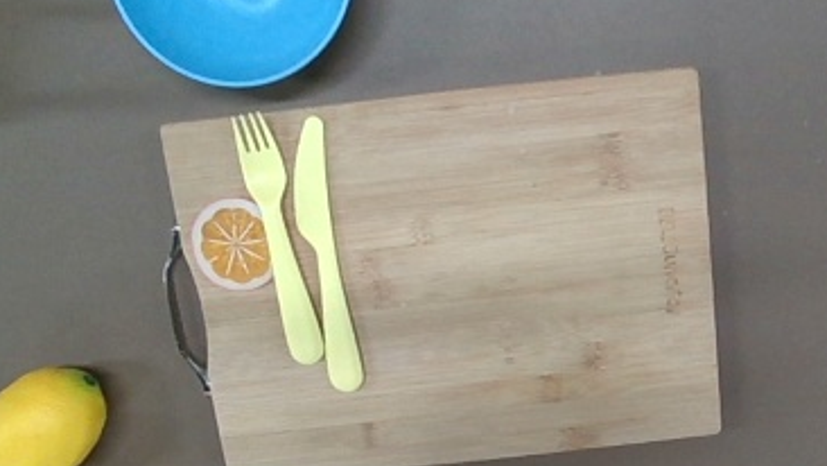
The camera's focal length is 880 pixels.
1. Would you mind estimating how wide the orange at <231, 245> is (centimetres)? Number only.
4.7
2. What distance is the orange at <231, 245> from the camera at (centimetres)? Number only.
54.0
